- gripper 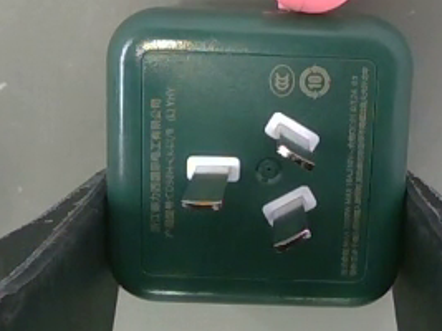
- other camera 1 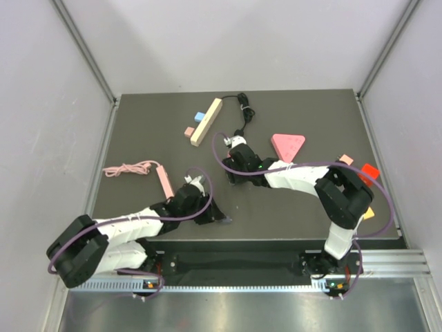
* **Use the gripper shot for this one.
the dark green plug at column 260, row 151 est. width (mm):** 55
